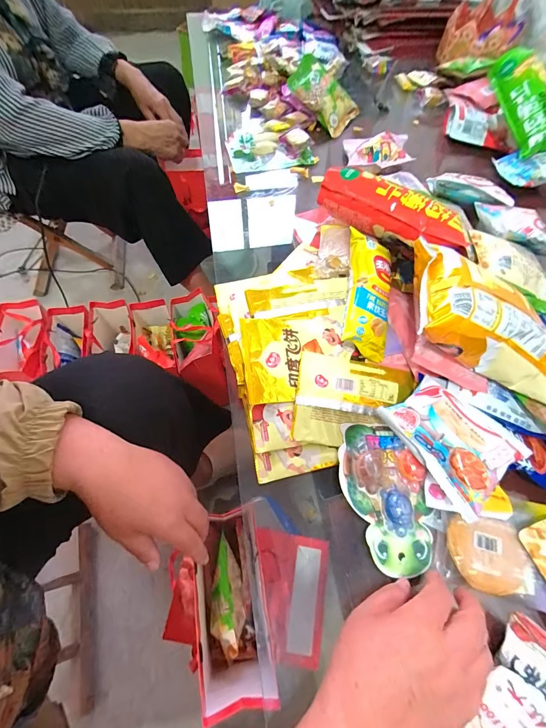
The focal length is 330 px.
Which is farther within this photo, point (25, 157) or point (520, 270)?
point (25, 157)

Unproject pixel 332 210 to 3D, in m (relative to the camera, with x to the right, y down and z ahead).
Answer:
(0.084, -0.215, 0.467)

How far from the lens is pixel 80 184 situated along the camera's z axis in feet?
2.289

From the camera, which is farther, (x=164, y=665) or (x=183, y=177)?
(x=183, y=177)

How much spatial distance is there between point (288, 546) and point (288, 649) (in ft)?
0.487

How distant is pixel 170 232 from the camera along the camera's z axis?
766 millimetres

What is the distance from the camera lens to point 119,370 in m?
0.424

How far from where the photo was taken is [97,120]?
2.157 ft

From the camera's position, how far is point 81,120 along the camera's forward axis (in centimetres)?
65.0

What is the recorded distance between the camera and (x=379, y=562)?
1.085 feet

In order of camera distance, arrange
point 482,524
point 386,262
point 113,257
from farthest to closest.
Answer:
1. point 113,257
2. point 386,262
3. point 482,524

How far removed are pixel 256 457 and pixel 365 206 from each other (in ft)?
1.152

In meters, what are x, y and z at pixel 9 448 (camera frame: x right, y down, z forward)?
(-0.223, 0.072, 0.282)

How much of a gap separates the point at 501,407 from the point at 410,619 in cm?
25.0

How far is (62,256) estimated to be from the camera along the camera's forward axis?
1.139m

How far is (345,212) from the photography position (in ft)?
1.506

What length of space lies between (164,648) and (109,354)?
2.111 ft

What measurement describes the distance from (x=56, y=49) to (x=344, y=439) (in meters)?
1.020

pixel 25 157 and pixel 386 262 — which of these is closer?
pixel 386 262

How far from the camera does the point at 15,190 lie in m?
0.724

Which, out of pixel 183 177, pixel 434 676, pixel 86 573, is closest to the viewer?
pixel 434 676

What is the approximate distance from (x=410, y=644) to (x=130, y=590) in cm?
67.4

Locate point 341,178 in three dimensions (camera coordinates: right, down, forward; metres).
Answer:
(0.092, -0.249, 0.447)
